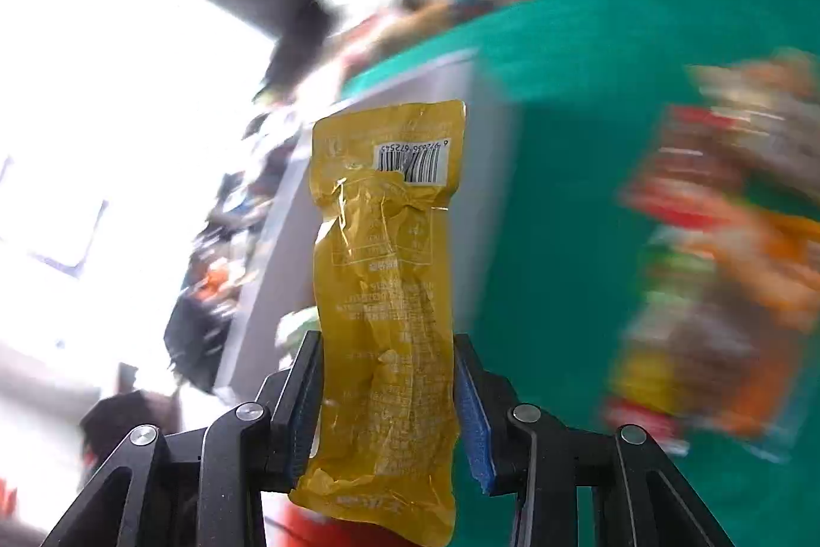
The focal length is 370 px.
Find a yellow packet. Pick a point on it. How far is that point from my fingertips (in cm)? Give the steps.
Where the fingertips would meet: at (386, 348), depth ≈ 12.9 cm
Yellow packet: at (357, 265), depth ≈ 12.2 cm
Ahead = object depth - fingertip depth = 12.2 - 12.9 = -0.7 cm
Right of the fingertips ≈ -1.0 cm
Down from the fingertips ≈ -3.0 cm
Total distance = √(ahead² + right² + down²) = √((-0.7)² + (-1.0)² + (-3.0)²) = 3.2 cm
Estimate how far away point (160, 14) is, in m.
1.501
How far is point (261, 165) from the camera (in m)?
0.956
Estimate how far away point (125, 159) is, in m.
2.237
